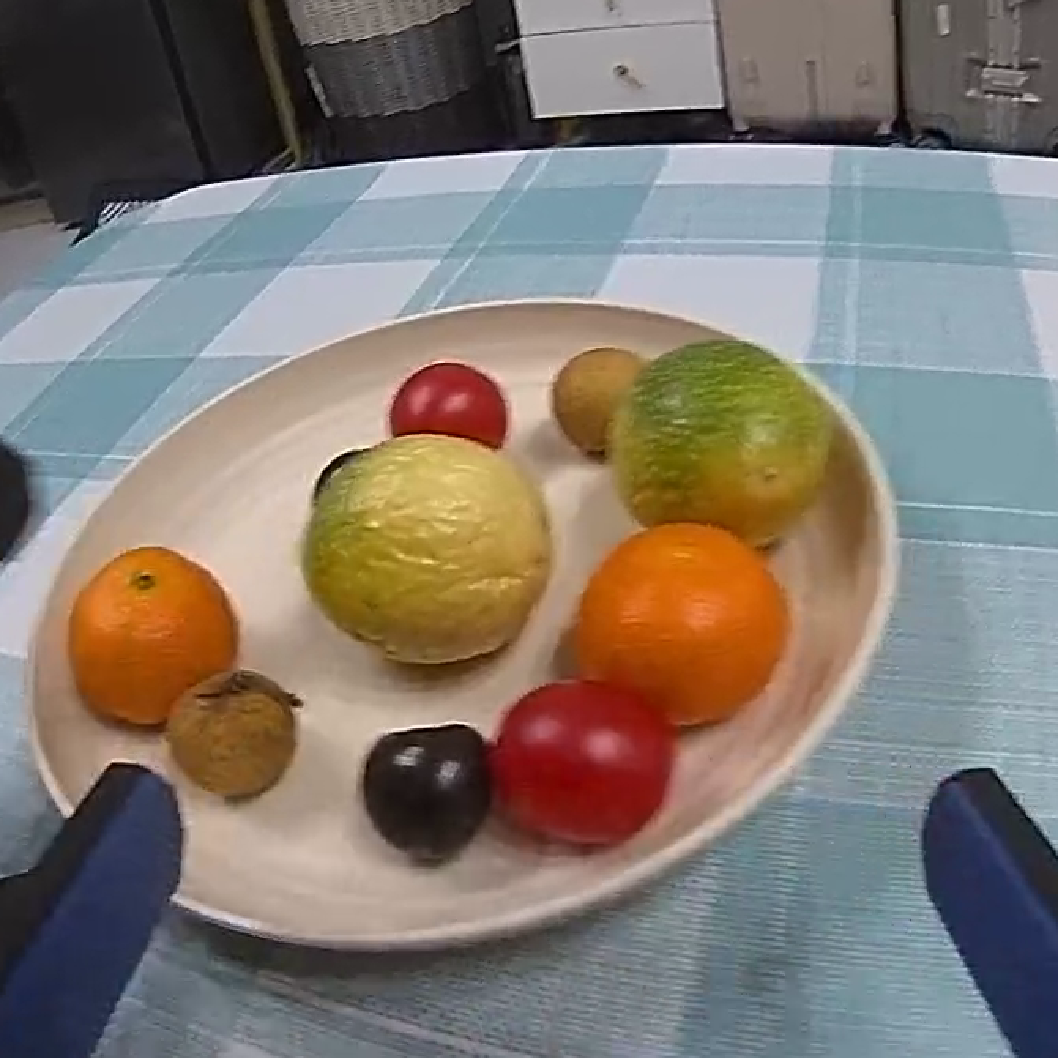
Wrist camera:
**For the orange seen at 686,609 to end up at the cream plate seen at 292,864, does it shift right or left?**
left

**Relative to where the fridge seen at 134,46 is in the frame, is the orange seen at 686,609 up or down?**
down

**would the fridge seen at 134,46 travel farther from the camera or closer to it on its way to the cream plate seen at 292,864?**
closer

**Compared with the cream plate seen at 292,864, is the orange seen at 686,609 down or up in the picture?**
up

